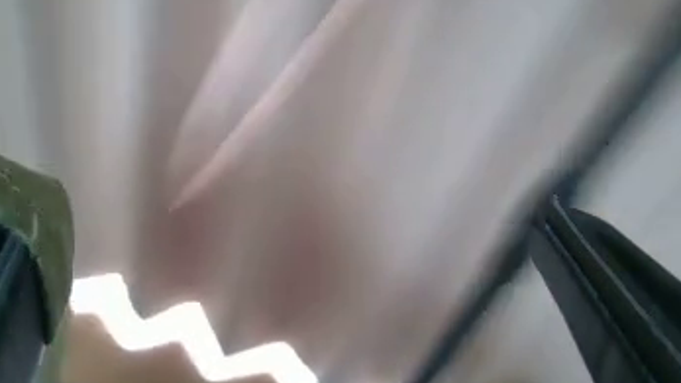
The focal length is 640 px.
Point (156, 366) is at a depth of 1.00 metres.
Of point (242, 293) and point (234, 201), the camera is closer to point (234, 201).
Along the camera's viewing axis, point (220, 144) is 0.74 metres out.
